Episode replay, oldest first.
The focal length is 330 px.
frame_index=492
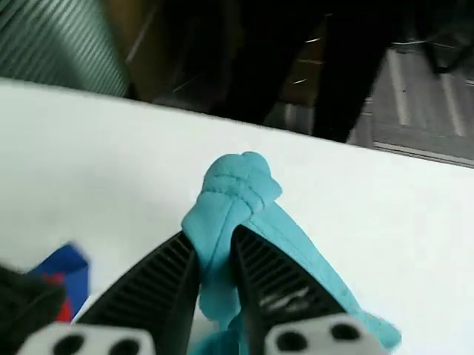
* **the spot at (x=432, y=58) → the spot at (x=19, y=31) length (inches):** 62.6
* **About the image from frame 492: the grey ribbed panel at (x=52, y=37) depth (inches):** 29.1
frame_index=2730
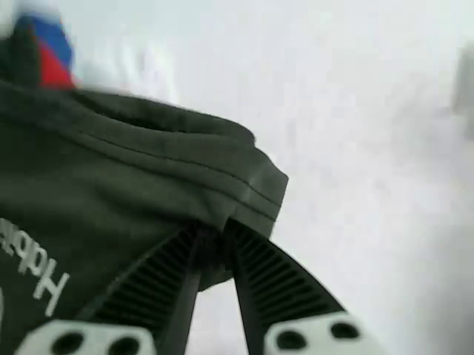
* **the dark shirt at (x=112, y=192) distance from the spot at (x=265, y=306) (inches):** 3.9
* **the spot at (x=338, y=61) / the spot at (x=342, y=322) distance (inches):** 8.0
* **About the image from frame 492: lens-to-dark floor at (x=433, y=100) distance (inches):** 55.6
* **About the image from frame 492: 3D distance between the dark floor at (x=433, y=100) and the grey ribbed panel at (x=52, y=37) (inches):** 55.4
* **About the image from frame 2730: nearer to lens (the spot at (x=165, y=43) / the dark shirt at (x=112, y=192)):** dark shirt at (x=112, y=192)
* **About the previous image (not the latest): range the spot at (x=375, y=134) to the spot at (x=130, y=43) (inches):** 36.6
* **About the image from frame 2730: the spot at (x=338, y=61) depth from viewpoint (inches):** 9.3
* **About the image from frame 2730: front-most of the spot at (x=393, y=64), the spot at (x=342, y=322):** spot at (x=342, y=322)
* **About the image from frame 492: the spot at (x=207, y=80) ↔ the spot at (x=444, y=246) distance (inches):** 47.8
